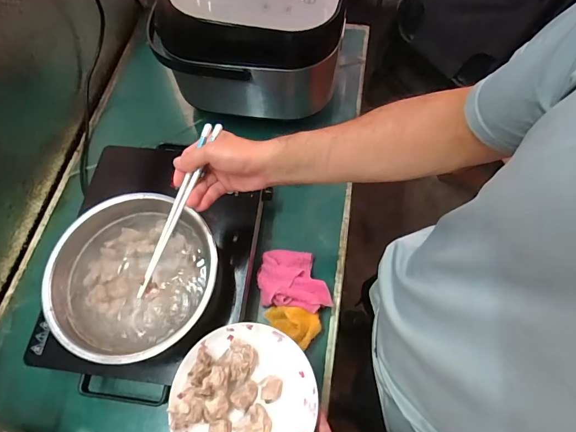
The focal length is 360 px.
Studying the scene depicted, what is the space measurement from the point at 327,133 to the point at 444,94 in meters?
0.137

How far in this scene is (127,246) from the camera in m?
0.566

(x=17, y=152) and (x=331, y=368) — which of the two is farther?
(x=17, y=152)

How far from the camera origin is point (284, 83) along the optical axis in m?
0.643

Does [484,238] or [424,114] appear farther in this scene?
[424,114]

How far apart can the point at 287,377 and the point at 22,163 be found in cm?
61.8

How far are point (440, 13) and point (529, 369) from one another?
1683 millimetres

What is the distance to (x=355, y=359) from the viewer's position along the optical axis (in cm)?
131.8

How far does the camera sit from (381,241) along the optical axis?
1.570 meters

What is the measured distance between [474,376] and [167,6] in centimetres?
65.2

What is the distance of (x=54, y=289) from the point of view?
0.507 metres

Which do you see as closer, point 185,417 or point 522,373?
point 522,373

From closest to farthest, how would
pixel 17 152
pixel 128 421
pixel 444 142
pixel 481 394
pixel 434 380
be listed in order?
pixel 481 394 < pixel 434 380 < pixel 444 142 < pixel 128 421 < pixel 17 152

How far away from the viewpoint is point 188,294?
0.519 meters

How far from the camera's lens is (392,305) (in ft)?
1.313

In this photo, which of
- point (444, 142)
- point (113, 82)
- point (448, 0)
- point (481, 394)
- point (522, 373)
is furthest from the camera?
point (448, 0)

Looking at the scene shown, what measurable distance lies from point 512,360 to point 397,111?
11.09 inches

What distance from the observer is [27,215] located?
2.305ft

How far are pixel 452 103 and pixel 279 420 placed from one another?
0.420m

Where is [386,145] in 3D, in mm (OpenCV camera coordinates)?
(114, -82, 423)

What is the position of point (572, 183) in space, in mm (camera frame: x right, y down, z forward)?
(166, -19, 213)

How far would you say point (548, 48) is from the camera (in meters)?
0.289

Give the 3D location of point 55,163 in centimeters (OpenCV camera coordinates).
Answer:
(-48.7, -10.9, 75.5)
